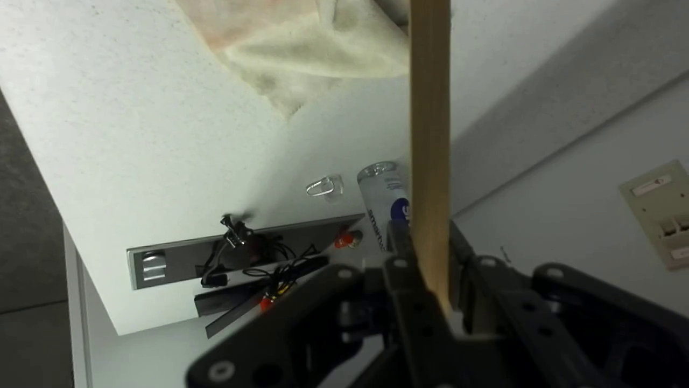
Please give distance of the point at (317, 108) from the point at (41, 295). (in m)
3.557 meters

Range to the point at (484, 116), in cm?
62.8 centimeters

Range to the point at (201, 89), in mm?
388 millimeters

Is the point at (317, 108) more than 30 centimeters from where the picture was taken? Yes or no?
yes

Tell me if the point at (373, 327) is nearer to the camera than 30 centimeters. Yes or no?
yes

